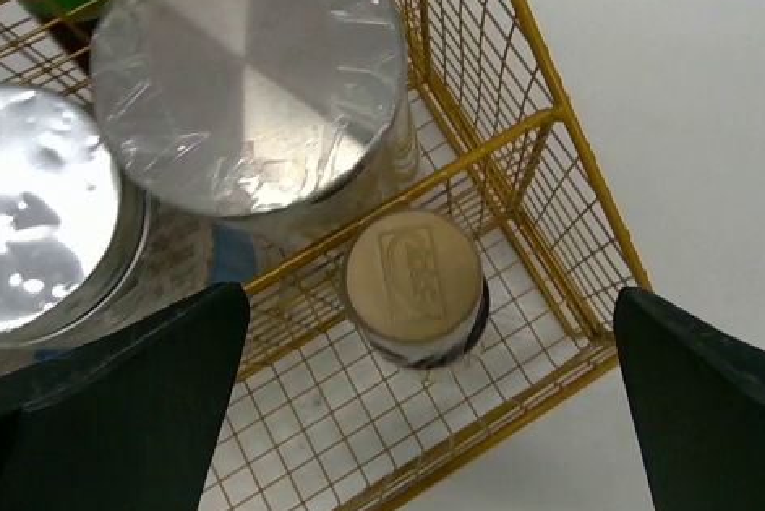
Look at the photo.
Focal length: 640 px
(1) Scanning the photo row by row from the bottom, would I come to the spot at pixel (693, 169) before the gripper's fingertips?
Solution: No.
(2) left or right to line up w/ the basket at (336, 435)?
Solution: Left.
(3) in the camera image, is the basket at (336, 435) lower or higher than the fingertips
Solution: Lower.
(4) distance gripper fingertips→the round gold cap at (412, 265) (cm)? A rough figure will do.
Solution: 2 cm.
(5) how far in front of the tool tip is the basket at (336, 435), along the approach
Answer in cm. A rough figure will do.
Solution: 3 cm.
